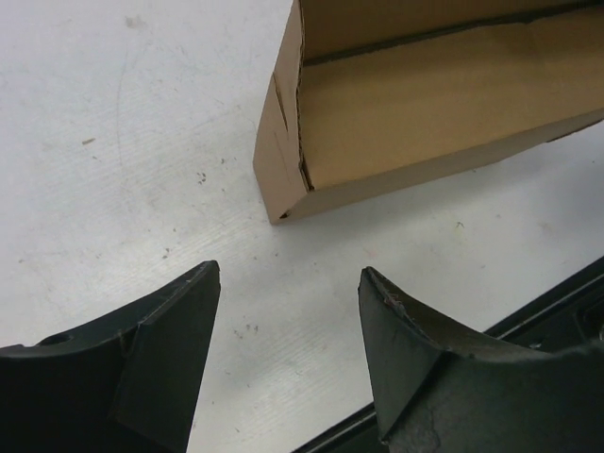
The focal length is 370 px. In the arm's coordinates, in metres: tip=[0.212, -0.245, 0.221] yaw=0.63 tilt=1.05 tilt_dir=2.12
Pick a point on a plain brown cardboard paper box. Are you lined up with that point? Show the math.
Plain brown cardboard paper box: at (360, 126)
Spot straight below the gripper: (266, 283)
Error right in the picture ≈ 0.038 m
Error up in the picture ≈ 0.075 m
Picture right, in the arm's axes = (cos(yaw), sin(yaw)) = (cos(0.63), sin(0.63)) = (0.808, 0.589)
Picture up, in the arm's axes = (-sin(yaw), cos(yaw)) = (-0.589, 0.808)
Move = error right × picture right + error up × picture up = 0.038 × (0.808, 0.589) + 0.075 × (-0.589, 0.808) = (-0.013, 0.083) m
Target = tip + move = (0.212, -0.245) + (-0.013, 0.083) = (0.199, -0.162) m
Distance to move = √((-0.013)² + 0.083²) = 0.084 m
Lined up (within 0.02 m)? 0.084 ≥ 0.02, so no
